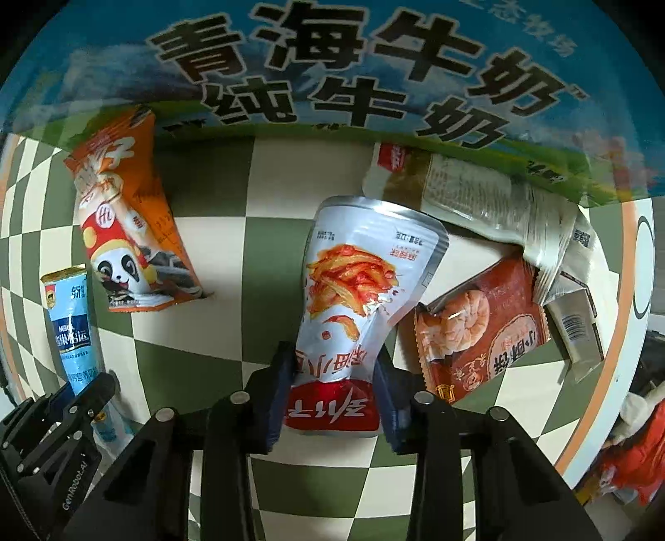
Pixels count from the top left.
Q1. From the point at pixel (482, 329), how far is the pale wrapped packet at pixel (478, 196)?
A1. 67 mm

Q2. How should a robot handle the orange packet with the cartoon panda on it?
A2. Grip it gently so the wrapper doesn't burst and the contents don't get crushed.

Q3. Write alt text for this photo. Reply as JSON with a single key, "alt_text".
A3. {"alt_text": "Black gripper fingers on either side of a white and red food pouch, with other snack packets around it on a green and white checkered surface."}

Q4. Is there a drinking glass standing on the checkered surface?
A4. No, there's no drinking glass there.

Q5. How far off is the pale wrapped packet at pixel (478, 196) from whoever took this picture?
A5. 106 mm

